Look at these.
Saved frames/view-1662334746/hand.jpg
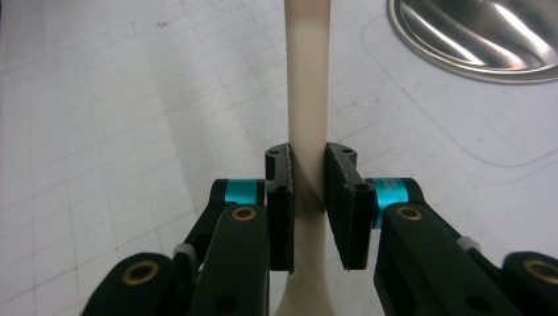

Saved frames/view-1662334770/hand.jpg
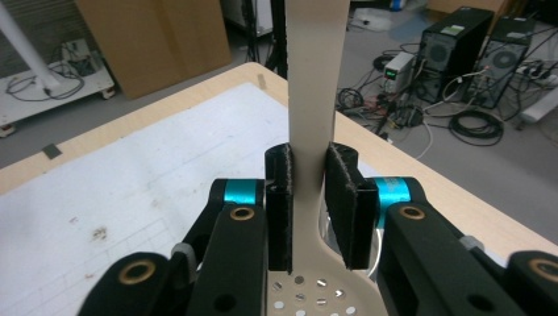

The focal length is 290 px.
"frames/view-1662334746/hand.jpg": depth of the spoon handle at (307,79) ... 87 millimetres
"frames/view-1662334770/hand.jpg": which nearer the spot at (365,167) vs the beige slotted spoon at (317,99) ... the beige slotted spoon at (317,99)
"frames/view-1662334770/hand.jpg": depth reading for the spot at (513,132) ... 1344 millimetres
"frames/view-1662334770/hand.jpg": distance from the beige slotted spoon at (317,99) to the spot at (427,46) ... 1591 millimetres
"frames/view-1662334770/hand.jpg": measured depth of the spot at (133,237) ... 353 millimetres
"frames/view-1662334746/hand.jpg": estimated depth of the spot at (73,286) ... 154 millimetres
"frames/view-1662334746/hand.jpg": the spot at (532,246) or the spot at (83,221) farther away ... the spot at (83,221)
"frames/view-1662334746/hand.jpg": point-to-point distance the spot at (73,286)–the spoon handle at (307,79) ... 166 millimetres
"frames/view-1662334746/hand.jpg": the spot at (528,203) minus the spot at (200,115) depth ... -52 millimetres
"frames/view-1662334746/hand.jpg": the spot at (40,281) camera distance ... 157 millimetres
